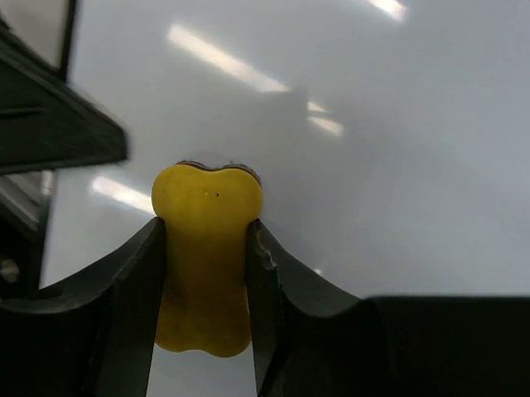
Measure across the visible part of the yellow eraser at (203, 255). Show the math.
Actual size ≈ 6.8 cm
Endpoints: (198, 349), (209, 169)
Apparent size = √((209 - 198)² + (349 - 169)²) = 180 px
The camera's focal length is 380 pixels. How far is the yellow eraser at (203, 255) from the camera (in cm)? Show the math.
Depth = focal length · actual size / apparent size = 380 · 6.8 / 180 = 14.4 cm
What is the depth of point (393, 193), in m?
0.190
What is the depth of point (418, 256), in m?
0.188
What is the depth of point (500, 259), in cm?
17.3
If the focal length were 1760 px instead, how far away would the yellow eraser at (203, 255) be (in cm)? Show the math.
Depth = focal length · actual size / apparent size = 1760 · 6.8 / 180 = 66.5 cm
